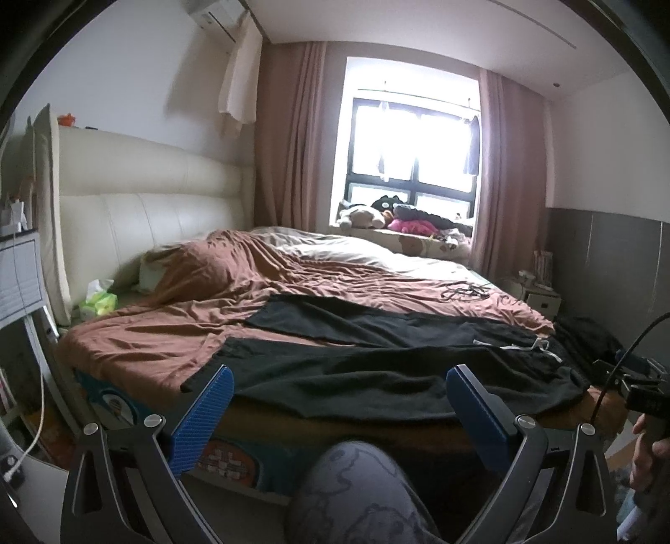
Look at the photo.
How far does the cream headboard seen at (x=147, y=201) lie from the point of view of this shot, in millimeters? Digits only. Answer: 843
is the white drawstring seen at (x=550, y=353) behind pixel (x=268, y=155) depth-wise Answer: No.
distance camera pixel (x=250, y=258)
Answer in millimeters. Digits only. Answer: 1080
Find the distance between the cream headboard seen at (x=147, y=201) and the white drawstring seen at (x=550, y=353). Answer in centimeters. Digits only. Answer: 151.2
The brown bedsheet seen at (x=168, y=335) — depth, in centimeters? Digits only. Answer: 54.7
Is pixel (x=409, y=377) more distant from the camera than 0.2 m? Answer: Yes.
